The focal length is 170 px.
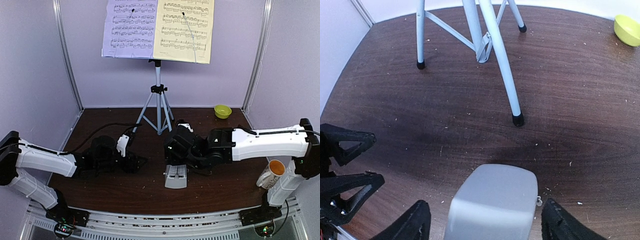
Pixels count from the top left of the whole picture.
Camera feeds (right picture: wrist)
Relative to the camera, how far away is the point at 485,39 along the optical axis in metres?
0.193

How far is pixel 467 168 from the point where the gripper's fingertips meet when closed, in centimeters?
18.2

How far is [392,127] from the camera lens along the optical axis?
0.323 meters

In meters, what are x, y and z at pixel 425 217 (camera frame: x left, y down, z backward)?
(0.034, 0.059, -0.087)

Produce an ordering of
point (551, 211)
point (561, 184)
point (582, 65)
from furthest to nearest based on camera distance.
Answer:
point (582, 65)
point (561, 184)
point (551, 211)

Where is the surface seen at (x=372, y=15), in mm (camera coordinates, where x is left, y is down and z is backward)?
(485, -456, -539)

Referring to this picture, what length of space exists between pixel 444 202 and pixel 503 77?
0.706 ft

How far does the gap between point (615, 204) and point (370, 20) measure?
1.006 metres

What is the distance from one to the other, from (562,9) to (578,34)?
4.92 inches

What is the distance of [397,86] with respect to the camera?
1.207ft

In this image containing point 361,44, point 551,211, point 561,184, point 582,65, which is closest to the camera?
point 551,211

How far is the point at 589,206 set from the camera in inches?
8.33

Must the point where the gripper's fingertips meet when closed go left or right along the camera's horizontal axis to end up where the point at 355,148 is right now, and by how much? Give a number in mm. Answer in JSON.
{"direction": "left", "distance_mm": 175}

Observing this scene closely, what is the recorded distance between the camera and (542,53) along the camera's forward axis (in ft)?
1.127

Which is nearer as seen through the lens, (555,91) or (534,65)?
(555,91)

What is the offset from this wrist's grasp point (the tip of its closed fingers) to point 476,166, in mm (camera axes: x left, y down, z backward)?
(12, 22, -177)

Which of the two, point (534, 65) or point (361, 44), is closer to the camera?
point (534, 65)

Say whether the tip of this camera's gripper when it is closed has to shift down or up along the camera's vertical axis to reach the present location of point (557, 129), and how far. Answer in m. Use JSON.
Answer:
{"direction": "up", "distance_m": 0.036}

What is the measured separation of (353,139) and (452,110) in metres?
0.186

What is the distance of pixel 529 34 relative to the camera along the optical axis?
37.2 centimetres

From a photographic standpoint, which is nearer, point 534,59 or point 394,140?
point 394,140

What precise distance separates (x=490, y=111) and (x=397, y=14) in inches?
23.45

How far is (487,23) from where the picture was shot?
0.556 feet

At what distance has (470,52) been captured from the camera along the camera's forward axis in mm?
372

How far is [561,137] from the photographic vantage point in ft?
0.872

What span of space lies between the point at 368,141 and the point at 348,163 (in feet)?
0.711

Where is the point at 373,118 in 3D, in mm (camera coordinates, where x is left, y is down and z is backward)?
(255, 0, -342)
